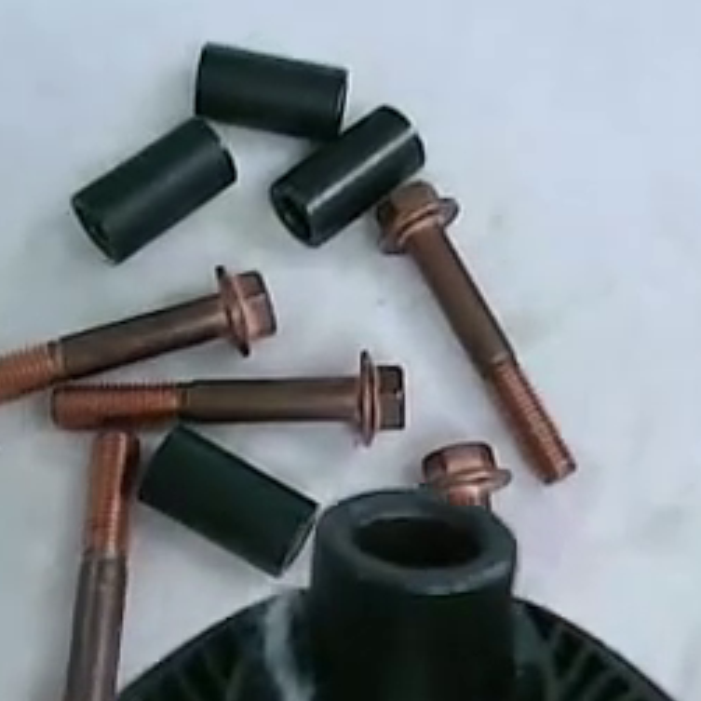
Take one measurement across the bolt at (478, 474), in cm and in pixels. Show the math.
Actual size ~ 1.9 cm
Endpoints: (423, 474), (509, 474)
Size in pixels = 509 - 423 = 86 px
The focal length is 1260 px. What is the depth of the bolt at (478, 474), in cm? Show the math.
Distance = focal length * actual size / size in pixels = 1260 * 1.9 / 86 = 27.8 cm
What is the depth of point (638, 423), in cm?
29.4
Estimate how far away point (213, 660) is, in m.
0.12
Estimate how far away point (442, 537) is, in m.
0.13
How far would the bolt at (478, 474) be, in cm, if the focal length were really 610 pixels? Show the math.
Distance = focal length * actual size / size in pixels = 610 * 1.9 / 86 = 13.5 cm
